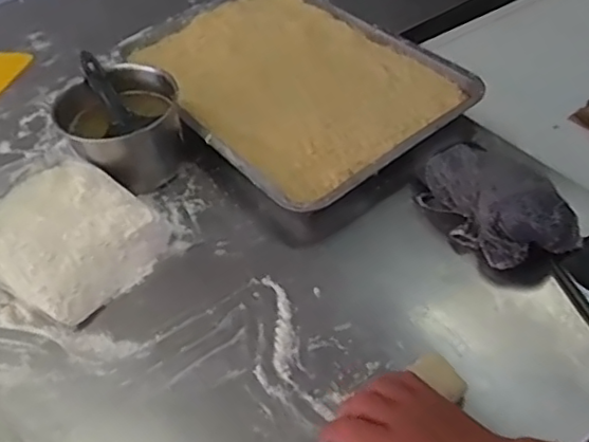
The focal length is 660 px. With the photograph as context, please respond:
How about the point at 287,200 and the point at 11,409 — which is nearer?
the point at 11,409

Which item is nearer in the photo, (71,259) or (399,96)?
(71,259)

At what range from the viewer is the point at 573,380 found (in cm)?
65.1

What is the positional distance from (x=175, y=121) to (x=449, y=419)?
513 millimetres

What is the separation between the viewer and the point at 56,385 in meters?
0.68

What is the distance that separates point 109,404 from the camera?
66.3 cm

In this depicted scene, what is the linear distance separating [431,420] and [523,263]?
9.86 inches

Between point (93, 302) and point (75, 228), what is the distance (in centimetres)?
9.4

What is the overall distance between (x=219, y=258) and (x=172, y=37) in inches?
17.89

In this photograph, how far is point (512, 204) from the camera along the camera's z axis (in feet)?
2.37

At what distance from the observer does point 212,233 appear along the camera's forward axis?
31.64 inches

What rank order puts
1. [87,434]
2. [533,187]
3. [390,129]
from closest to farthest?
1. [87,434]
2. [533,187]
3. [390,129]

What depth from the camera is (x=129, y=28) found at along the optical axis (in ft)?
4.28

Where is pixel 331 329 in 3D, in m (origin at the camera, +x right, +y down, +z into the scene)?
(0.039, 0.115, 0.694)

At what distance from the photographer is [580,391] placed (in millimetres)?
646

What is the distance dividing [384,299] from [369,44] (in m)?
0.43

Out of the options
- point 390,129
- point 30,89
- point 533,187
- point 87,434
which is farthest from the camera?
point 30,89

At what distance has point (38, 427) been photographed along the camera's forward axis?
64.9 centimetres

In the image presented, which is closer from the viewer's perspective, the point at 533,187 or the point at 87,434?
the point at 87,434

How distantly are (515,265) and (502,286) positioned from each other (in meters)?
0.03

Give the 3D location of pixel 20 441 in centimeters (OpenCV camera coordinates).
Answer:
(-26.6, 21.4, 63.9)

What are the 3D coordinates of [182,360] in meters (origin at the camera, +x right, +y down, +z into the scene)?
(-0.117, 0.145, 0.687)

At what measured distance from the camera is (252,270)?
2.496ft
